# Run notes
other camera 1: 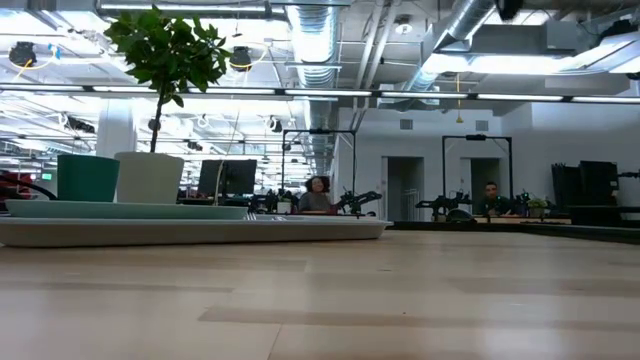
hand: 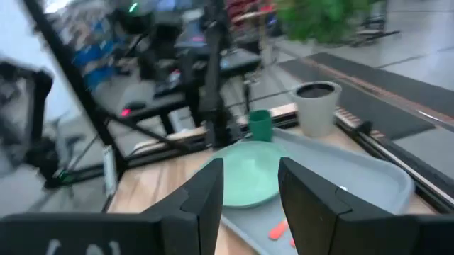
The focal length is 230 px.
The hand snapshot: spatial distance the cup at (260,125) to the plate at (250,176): 6 in
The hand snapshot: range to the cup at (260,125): 28 in
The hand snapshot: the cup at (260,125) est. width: 3 in
